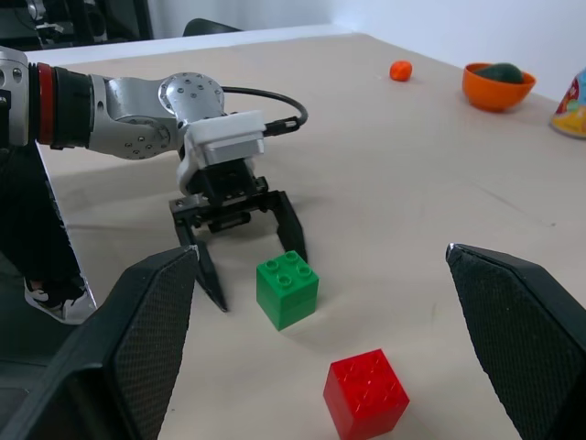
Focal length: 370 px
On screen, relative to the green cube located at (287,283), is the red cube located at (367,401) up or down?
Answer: down
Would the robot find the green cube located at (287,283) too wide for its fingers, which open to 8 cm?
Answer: nope
